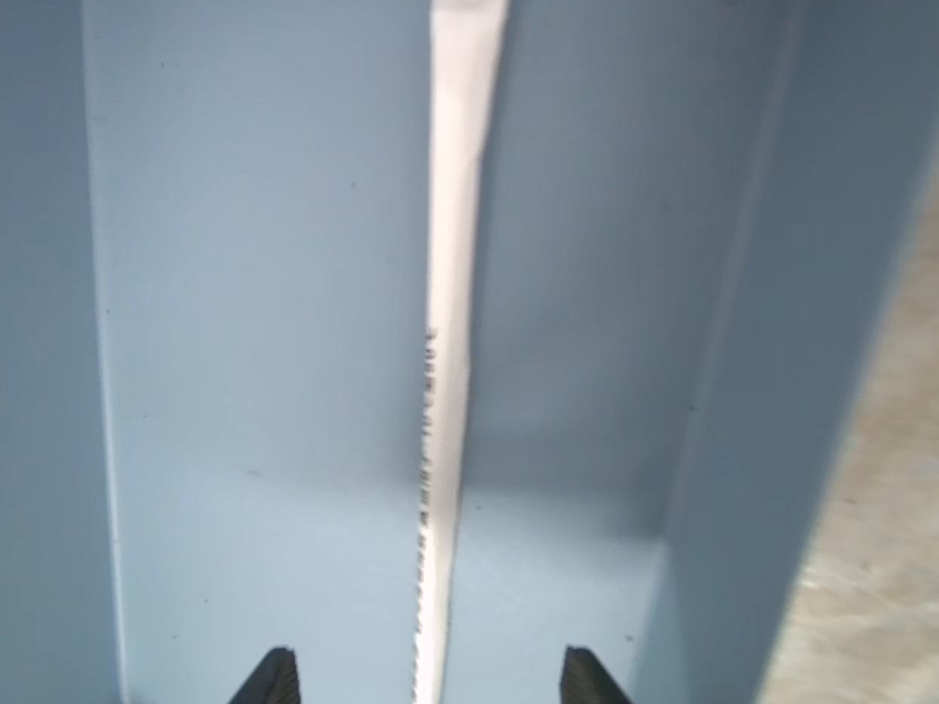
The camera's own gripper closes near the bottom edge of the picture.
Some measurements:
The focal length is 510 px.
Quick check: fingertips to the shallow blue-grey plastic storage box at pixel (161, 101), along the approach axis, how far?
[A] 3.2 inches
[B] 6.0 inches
[A] 3.2 inches
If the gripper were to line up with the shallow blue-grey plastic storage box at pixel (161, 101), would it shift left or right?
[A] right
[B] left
[B] left
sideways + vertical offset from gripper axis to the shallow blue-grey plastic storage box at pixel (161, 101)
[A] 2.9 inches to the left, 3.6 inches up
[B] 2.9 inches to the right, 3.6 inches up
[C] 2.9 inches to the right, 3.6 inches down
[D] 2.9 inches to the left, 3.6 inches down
[A] 2.9 inches to the left, 3.6 inches up
